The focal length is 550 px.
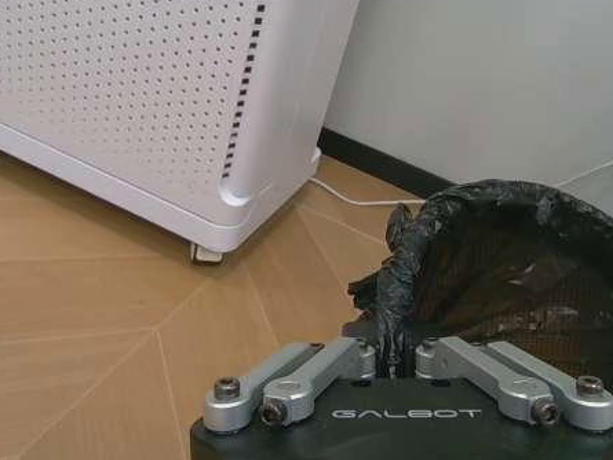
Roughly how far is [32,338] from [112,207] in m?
0.273

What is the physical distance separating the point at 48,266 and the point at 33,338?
4.81 inches

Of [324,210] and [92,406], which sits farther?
[324,210]

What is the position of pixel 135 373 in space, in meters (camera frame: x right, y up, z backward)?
(-0.186, -0.158, -0.625)

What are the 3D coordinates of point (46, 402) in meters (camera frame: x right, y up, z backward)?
(-0.257, -0.172, -0.573)

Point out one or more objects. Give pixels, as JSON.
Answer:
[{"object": "white cable", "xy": [609, 164]}]

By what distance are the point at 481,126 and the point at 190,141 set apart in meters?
0.610

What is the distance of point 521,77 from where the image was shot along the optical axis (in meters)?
0.961

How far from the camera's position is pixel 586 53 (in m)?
0.897

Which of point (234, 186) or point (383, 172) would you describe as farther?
point (383, 172)

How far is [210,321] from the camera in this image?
715 mm

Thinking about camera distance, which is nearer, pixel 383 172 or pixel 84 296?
pixel 84 296

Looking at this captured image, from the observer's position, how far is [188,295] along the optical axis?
2.445 feet

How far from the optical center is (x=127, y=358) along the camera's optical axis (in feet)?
2.093

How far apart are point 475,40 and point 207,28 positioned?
0.577 m

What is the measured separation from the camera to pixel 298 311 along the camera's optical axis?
0.768m

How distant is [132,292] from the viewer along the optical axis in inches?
28.47

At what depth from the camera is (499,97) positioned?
994mm
